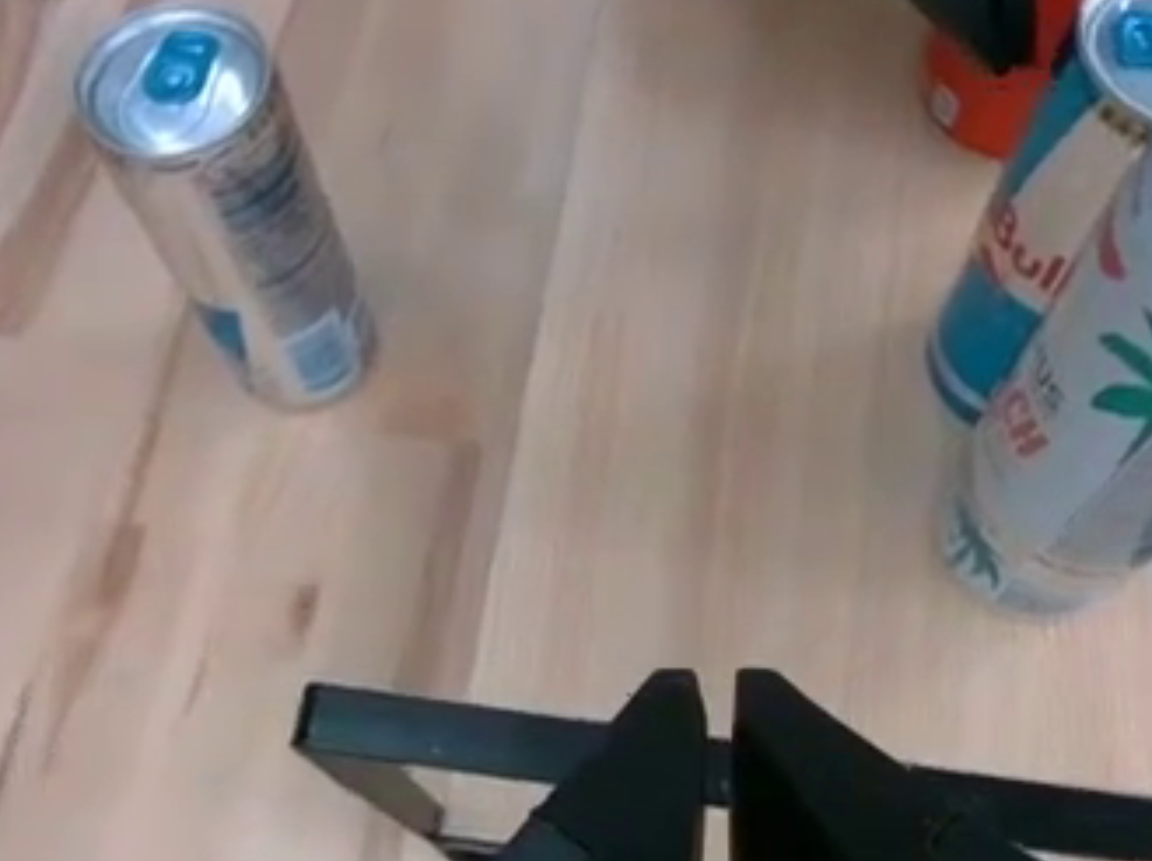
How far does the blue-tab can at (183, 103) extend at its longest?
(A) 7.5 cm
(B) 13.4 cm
(B)
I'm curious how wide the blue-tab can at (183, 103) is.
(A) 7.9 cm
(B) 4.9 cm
(B)
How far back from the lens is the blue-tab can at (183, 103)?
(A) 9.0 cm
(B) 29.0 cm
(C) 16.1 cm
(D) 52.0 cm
(B)
